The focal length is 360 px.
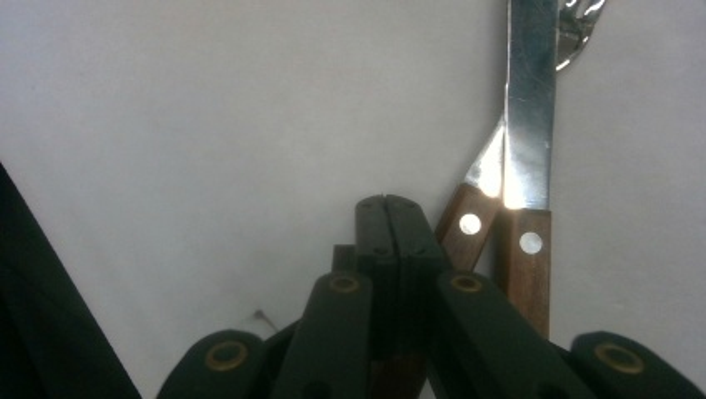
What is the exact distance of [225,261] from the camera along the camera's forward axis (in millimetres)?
117

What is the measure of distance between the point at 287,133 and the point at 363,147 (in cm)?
2.6

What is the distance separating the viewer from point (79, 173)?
0.405ft

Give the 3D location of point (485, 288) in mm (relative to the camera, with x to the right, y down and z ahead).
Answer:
(25, 17, 69)

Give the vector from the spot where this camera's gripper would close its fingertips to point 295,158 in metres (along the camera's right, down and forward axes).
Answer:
(-0.027, -0.020, 0.006)

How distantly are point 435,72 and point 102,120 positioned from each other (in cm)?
11.5

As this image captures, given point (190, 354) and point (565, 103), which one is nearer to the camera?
point (190, 354)

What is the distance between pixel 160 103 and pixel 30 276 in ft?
0.240

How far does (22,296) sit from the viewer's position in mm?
121

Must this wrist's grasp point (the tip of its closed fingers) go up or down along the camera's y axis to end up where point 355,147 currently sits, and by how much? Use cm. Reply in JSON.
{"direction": "up", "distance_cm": 2.4}

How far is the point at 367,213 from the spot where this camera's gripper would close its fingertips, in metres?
0.024

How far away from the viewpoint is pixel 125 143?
12.3cm

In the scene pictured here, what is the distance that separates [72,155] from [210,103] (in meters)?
0.052

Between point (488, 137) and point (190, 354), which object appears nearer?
point (190, 354)

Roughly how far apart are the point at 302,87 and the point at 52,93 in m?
0.090

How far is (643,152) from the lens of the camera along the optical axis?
0.361 ft

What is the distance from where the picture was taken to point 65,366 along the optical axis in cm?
11.8

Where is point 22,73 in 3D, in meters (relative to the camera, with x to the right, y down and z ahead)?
(-0.118, -0.045, 0.129)

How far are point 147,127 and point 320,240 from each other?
7.1 cm

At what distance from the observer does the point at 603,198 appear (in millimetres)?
109

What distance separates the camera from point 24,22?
0.130 m

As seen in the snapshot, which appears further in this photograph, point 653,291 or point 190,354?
point 653,291

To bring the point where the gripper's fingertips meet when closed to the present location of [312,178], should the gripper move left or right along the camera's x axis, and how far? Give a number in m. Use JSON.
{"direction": "left", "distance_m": 0.022}

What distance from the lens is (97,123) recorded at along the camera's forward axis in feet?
0.408

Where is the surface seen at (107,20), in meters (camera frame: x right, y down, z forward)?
(-0.087, -0.064, 0.128)
